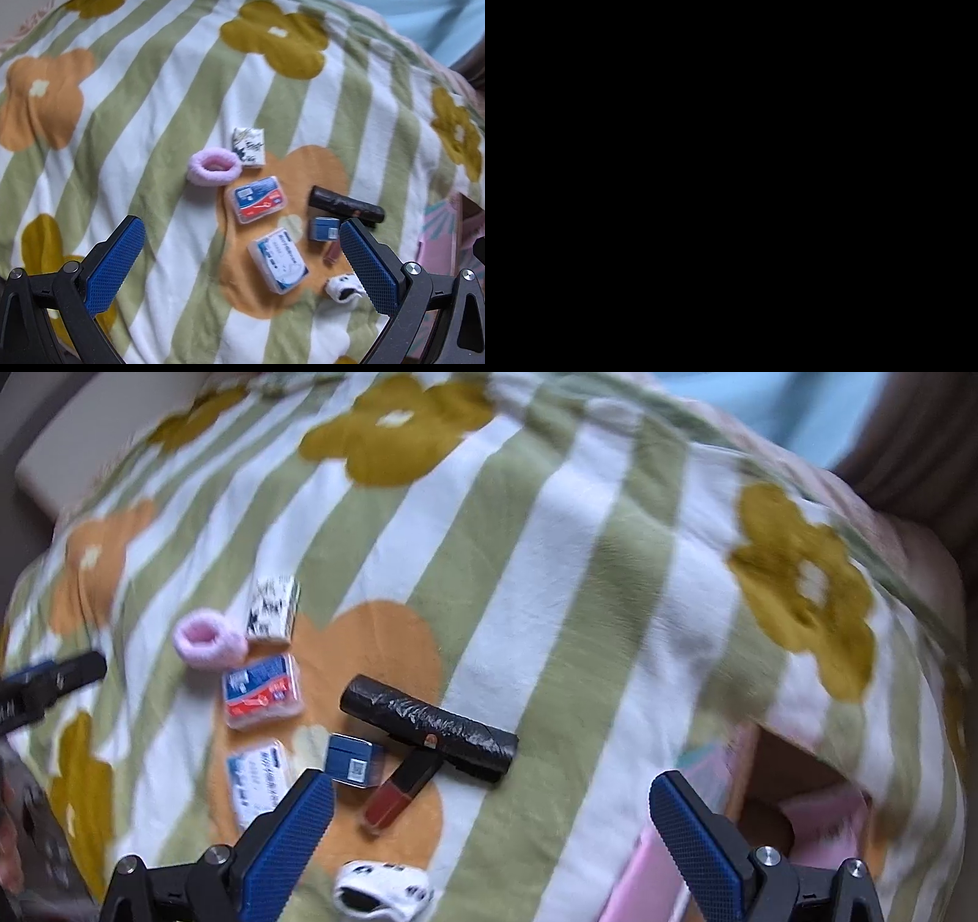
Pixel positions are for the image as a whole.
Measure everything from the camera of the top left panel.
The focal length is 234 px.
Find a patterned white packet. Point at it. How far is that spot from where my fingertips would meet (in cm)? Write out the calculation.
Where the fingertips would meet: pixel (243, 217), depth ≈ 13.1 cm
Patterned white packet: pixel (249, 146), depth ≈ 36.4 cm
Forward = object depth - fingertip depth = 36.4 - 13.1 = 23.3 cm
Right of the fingertips ≈ 0.9 cm
Down from the fingertips ≈ -5.1 cm
Total distance = √(forward² + right² + down²) = √(23.3² + 0.9² + (-5.1)²) = 23.9 cm
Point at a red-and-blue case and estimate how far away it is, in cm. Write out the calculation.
Pixel: (260, 198)
Edge pixels: (232, 209), (282, 190)
Size in the image = √((282 - 232)² + (209 - 190)²) = 53 px
True size ≈ 7.9 cm
Depth = focal length · true size / size in the image = 234 · 7.9 / 53 = 34.9 cm
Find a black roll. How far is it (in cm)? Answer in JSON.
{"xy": [347, 207], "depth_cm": 34.8}
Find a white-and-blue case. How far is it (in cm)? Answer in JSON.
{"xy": [278, 259], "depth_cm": 29.1}
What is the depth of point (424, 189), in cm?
39.0
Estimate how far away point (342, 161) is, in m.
0.393
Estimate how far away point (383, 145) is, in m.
0.408
